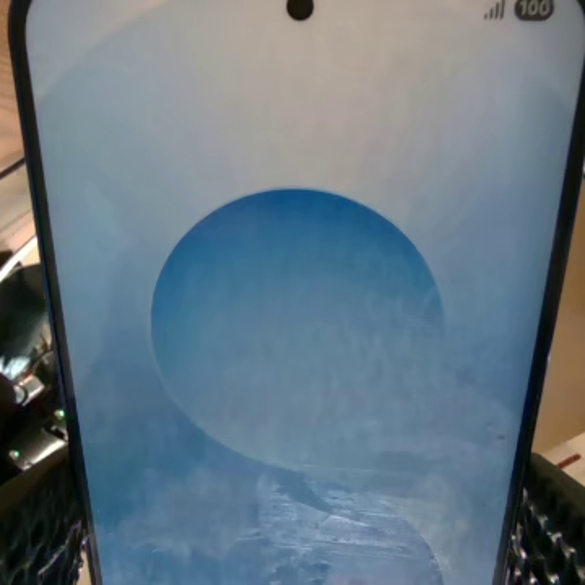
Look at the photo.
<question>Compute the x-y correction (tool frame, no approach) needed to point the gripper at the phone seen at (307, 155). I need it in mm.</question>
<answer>right: 2 mm and up: 58 mm</answer>
